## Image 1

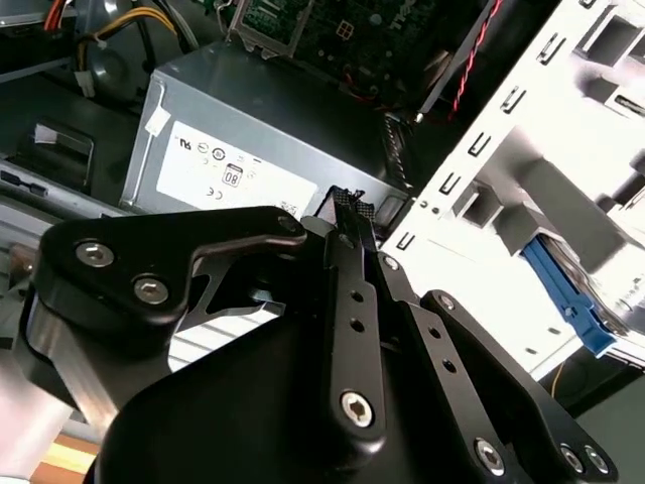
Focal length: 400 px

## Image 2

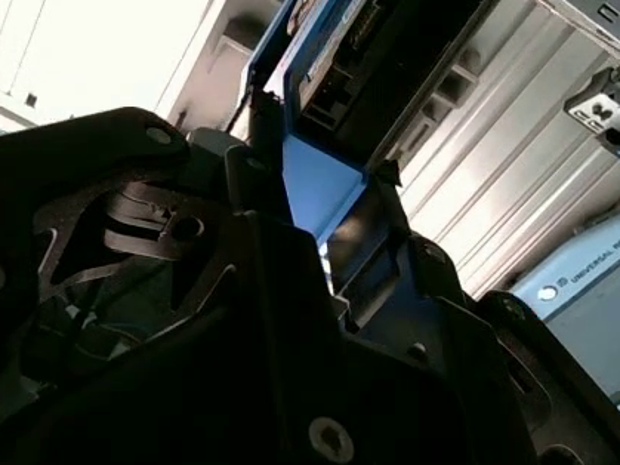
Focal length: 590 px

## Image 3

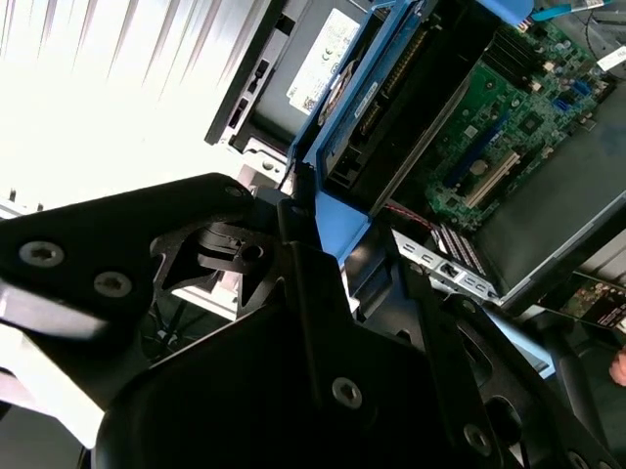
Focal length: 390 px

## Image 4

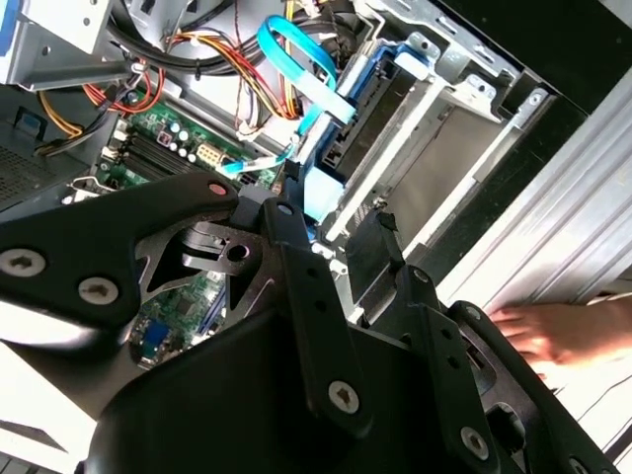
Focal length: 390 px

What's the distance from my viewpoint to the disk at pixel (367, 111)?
205 mm.
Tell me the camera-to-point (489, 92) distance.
193 mm.
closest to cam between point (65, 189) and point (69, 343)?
Point (69, 343).
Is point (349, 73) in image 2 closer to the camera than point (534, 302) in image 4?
Yep.
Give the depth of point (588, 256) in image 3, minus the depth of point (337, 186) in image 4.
143 mm.
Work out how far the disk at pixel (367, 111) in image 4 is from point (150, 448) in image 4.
186 mm.
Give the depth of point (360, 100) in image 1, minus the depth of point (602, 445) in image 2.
213 mm.
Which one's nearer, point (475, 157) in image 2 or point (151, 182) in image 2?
Point (151, 182) in image 2.
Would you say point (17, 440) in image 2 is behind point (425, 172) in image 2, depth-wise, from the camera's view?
Nope.
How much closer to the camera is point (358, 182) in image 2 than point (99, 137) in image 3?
360 mm.
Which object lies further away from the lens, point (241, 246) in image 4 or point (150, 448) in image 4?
Point (241, 246) in image 4.
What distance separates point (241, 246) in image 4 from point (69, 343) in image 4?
56 mm.
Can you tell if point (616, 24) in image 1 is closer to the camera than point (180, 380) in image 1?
Nope.
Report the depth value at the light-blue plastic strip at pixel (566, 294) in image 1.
296 mm.
